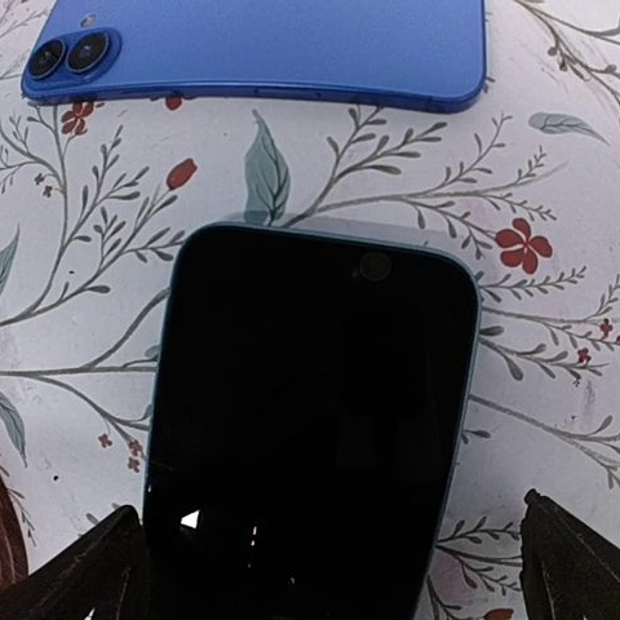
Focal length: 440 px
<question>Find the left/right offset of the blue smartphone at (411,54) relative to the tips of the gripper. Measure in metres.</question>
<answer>0.020m to the right</answer>
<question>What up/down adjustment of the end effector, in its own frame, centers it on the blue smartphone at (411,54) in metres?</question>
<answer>0.104m up</answer>
